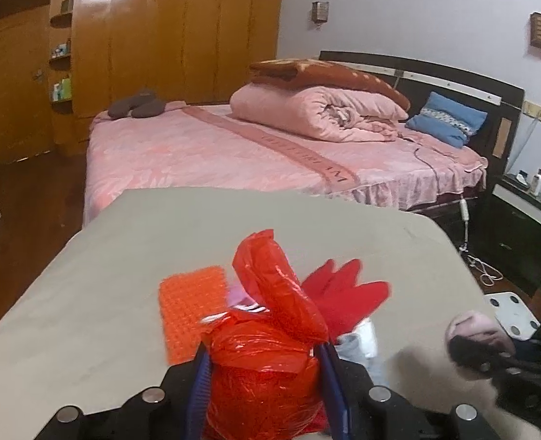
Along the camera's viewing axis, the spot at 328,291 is 22 cm out.
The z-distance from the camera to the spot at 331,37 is 247 cm.
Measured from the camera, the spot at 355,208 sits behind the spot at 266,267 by 38 cm.
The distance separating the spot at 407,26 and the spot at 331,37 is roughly 88 cm.
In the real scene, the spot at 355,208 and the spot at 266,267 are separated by 41 cm, point to point.
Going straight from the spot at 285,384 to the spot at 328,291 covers 14 cm.
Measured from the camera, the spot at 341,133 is 116 cm away.
